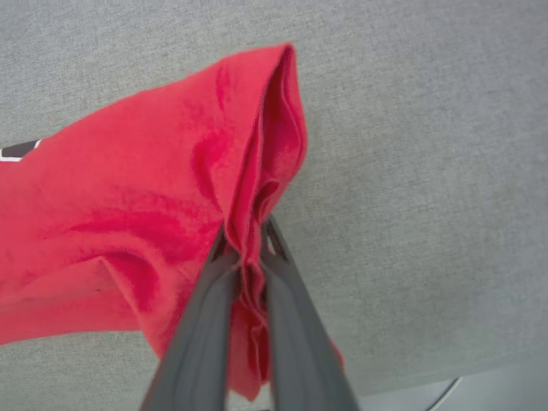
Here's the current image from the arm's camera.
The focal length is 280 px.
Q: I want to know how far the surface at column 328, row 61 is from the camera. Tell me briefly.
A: It's 0.168 metres away.
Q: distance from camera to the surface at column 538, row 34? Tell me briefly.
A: Close to 0.172 metres.
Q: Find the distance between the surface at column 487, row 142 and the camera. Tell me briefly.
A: Maybe 0.167 metres.
